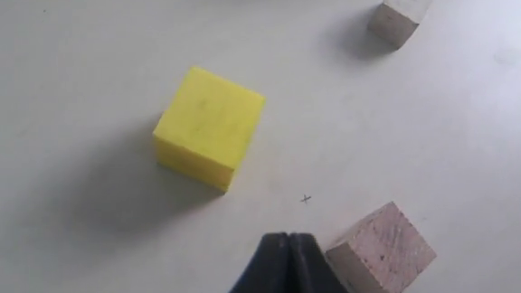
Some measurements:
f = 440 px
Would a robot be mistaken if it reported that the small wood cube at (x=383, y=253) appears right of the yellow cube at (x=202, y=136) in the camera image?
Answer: no
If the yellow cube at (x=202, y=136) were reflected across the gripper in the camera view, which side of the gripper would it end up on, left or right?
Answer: right
